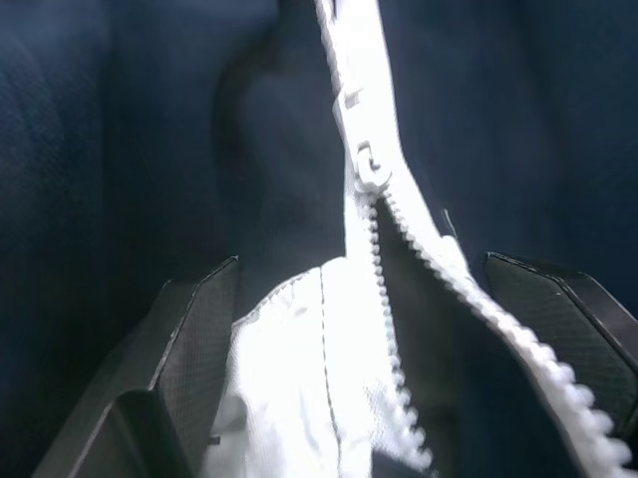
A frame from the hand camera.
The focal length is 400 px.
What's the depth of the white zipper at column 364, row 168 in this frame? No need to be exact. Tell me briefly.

It's roughly 98 mm from the lens.

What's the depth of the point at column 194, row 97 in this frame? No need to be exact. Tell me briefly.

It's roughly 99 mm from the lens.

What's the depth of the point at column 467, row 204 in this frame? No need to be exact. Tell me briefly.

It's roughly 112 mm from the lens.

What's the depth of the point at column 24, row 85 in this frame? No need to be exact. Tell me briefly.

It's roughly 63 mm from the lens.

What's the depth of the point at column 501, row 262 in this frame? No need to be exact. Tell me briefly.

It's roughly 95 mm from the lens.

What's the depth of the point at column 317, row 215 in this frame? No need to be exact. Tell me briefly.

It's roughly 105 mm from the lens.

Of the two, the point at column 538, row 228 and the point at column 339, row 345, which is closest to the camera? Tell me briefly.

Looks like the point at column 339, row 345.

